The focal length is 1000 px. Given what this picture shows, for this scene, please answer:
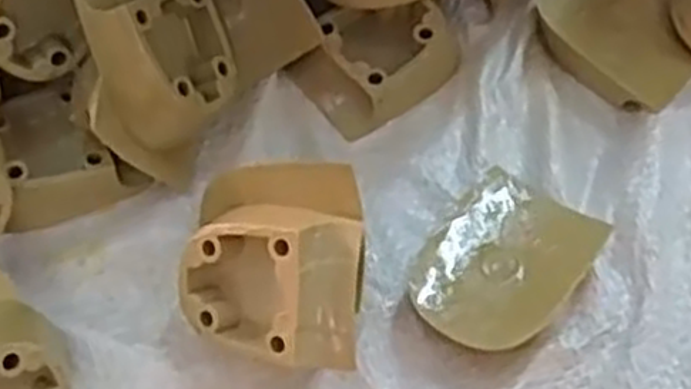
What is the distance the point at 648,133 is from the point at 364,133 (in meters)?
0.089

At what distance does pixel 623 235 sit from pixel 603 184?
21 millimetres

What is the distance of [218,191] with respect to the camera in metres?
0.291

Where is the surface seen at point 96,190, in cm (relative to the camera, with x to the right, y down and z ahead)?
(-7.7, -0.1, 30.6)

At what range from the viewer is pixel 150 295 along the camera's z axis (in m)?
0.297

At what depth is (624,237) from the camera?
304mm

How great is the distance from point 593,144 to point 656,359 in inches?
2.90

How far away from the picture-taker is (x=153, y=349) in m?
0.289

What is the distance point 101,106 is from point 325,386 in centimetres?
10.3

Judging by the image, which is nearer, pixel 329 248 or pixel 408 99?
pixel 329 248

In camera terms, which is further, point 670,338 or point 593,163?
point 593,163

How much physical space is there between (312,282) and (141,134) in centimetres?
7.4

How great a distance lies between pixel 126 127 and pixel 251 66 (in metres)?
0.053

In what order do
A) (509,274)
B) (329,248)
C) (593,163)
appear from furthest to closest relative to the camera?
(593,163) > (509,274) > (329,248)

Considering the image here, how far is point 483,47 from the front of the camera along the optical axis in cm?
34.6

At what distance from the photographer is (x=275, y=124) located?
1.064 ft

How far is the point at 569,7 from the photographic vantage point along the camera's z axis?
33.3cm

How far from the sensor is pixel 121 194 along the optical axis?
0.310 m

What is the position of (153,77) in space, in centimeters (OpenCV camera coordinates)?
(-5.5, -3.4, 28.4)

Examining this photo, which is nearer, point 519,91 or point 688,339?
point 688,339

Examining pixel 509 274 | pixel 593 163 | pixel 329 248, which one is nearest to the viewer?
pixel 329 248

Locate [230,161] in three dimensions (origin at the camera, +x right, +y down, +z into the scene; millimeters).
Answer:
(-37, -10, 319)

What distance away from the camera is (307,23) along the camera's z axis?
322 mm
